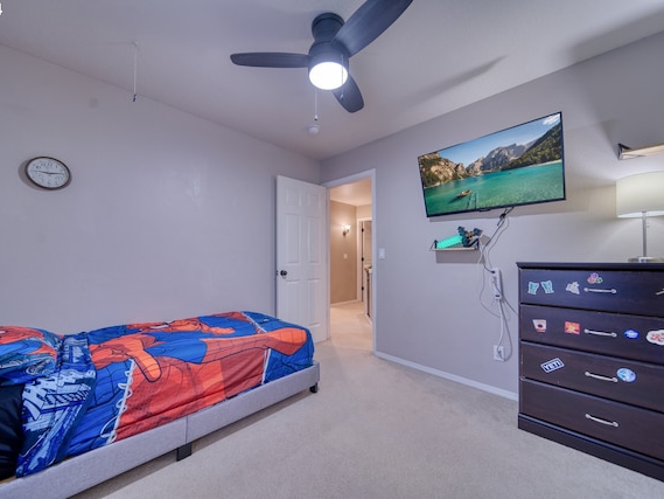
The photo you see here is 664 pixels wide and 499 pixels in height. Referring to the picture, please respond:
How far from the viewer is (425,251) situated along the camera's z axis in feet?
9.76

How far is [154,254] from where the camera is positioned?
2540mm

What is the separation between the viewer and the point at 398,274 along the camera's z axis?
319 cm

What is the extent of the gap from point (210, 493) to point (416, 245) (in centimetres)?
262

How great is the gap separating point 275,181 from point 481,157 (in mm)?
2318

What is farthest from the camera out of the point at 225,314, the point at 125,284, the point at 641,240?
the point at 225,314

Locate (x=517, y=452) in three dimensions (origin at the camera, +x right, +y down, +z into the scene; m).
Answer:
(1.14, 1.25, 1.72)

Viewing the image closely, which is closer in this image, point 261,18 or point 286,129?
point 261,18

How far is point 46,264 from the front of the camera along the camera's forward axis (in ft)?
6.56

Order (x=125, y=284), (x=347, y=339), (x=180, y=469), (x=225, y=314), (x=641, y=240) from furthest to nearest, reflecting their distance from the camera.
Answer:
(x=347, y=339) > (x=225, y=314) > (x=125, y=284) > (x=641, y=240) > (x=180, y=469)

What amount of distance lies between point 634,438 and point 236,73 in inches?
139

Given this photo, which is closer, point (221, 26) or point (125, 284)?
point (221, 26)

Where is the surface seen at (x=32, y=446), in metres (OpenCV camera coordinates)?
(-1.31, 0.86, 1.13)

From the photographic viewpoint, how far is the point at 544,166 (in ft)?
7.11

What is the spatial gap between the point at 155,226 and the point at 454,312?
305 centimetres

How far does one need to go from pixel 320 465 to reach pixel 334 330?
2.92 m

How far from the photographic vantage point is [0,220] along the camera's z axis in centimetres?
184

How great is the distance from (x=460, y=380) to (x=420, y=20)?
2.94 metres

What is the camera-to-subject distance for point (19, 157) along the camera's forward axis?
1909 mm

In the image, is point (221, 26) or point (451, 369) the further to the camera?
point (451, 369)

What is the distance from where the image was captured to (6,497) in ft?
3.54

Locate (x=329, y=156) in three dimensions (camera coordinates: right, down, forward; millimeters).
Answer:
(-50, -1365, 3954)

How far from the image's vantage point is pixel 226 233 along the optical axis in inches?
121
